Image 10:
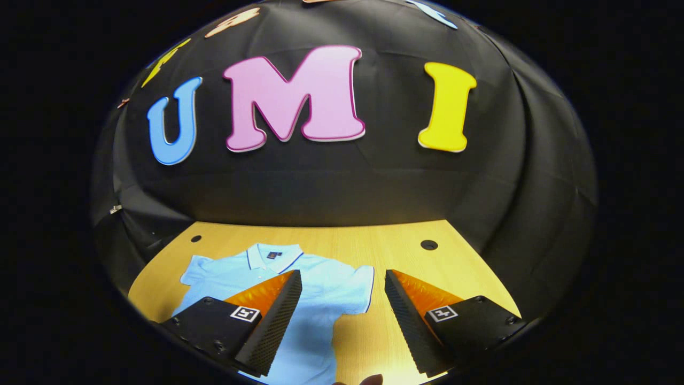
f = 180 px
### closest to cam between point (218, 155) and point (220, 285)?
Point (220, 285)

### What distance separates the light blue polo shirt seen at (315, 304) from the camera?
~278mm

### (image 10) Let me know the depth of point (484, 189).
~464mm

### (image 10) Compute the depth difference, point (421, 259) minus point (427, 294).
~297mm

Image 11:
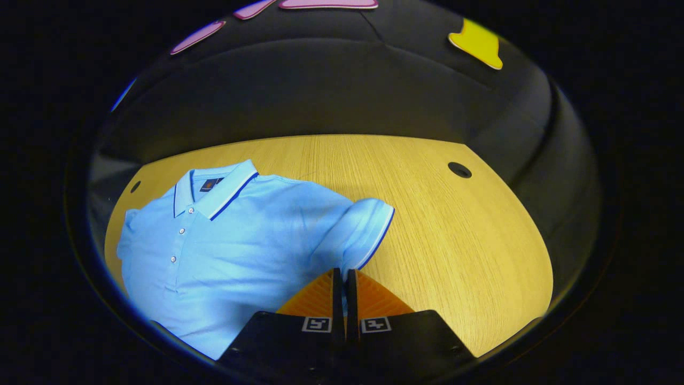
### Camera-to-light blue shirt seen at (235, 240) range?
~164mm

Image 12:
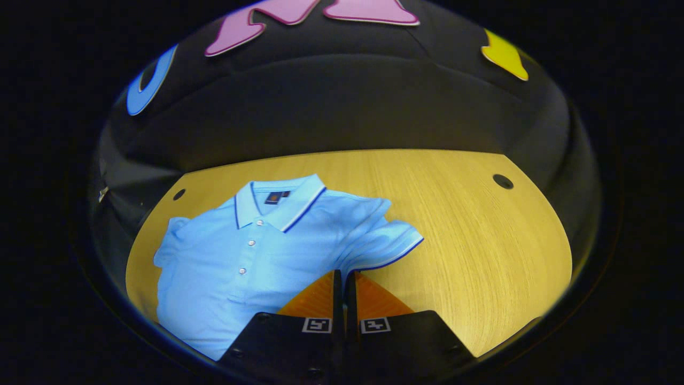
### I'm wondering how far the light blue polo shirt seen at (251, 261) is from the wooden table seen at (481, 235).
~317mm

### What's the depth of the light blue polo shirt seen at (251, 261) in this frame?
~183mm

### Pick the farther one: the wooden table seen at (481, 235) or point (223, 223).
Point (223, 223)

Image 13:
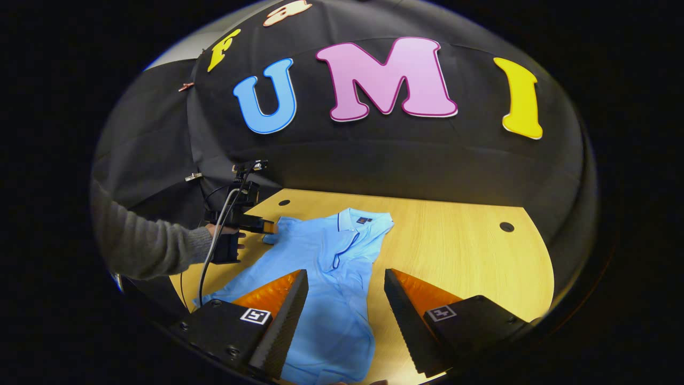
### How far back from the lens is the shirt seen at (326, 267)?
~354mm

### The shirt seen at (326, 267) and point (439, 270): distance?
~247mm

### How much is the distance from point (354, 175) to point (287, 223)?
~299mm

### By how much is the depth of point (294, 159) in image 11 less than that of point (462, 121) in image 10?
56mm

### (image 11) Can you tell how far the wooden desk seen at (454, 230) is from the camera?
~187mm

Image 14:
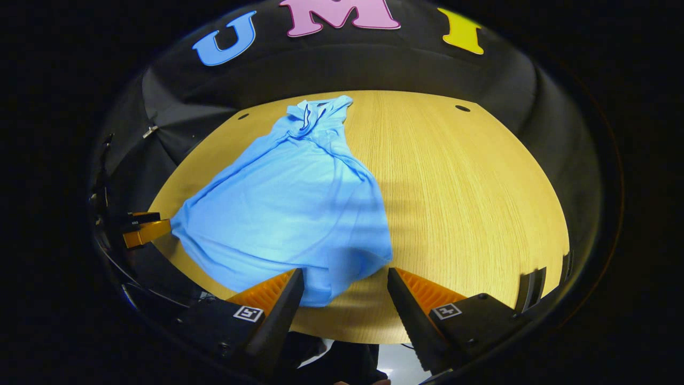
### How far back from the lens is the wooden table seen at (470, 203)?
~180mm

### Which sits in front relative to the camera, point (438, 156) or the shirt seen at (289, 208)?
The shirt seen at (289, 208)

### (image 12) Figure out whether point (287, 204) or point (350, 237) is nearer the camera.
Point (350, 237)

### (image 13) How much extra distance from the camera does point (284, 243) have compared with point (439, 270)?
~162mm

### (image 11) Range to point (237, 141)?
~330mm

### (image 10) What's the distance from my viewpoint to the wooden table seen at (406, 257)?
~408mm

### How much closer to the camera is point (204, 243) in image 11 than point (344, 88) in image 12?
88mm

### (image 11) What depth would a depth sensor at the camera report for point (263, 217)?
~193mm

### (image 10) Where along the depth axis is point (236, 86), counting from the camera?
~270mm

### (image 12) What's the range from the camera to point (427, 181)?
~282mm

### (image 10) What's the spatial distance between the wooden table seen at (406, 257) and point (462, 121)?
~453mm

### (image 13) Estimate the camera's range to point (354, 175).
~597mm

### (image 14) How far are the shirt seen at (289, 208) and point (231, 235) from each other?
~93mm

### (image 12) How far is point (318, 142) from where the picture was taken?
~363mm

